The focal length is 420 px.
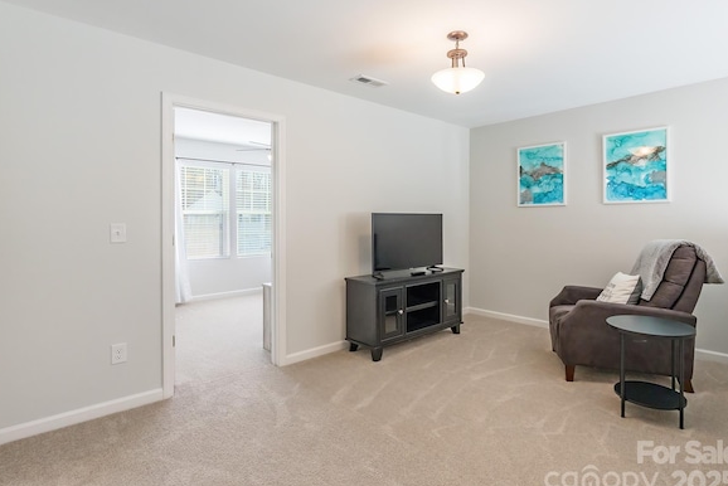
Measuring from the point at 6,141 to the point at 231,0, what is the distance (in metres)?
1.47

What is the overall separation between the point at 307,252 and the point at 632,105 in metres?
3.41

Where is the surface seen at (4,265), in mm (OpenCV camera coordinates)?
(-2011, 123, 2364)

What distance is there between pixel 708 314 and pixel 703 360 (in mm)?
411

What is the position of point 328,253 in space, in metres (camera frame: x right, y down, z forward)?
(-0.34, 0.10, 3.94)

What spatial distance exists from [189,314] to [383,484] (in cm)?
444

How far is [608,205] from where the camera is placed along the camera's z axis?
14.1 feet

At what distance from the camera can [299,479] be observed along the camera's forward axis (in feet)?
6.66

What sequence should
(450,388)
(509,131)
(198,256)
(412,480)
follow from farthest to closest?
(198,256), (509,131), (450,388), (412,480)

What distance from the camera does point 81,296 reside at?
8.59ft

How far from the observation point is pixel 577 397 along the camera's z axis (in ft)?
9.61

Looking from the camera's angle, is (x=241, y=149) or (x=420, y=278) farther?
(x=241, y=149)

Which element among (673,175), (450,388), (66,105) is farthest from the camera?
(673,175)

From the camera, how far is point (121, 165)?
2.76 meters

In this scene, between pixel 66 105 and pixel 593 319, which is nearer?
pixel 66 105

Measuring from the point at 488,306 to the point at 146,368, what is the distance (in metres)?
3.91

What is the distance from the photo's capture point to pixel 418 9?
2.42 m

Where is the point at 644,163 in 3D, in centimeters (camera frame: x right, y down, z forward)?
(266, -76, 402)

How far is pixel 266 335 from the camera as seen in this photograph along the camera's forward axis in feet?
13.2

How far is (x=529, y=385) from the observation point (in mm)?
3135

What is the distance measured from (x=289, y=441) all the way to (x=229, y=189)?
541 cm

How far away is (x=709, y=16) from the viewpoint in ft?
8.28
